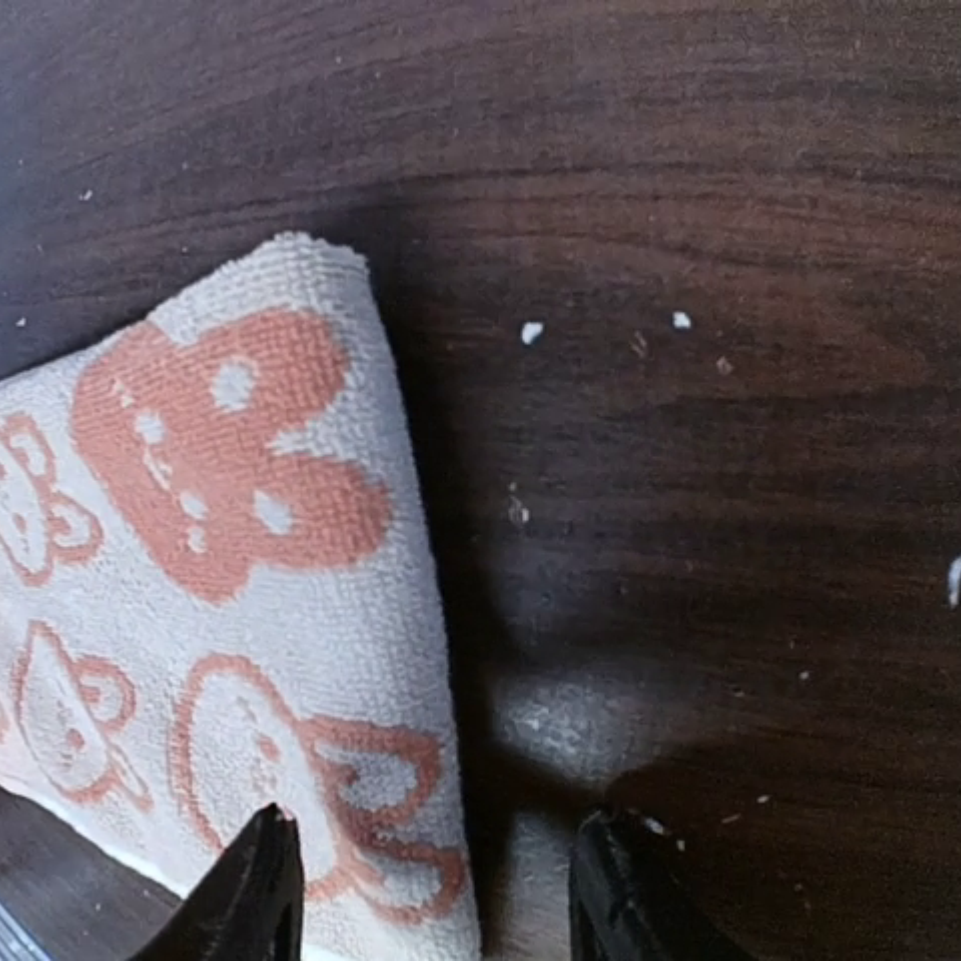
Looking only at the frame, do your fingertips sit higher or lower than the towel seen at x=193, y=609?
lower
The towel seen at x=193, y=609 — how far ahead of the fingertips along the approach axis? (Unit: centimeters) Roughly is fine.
4 centimetres
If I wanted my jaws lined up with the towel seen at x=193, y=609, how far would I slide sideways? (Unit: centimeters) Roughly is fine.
4 centimetres left
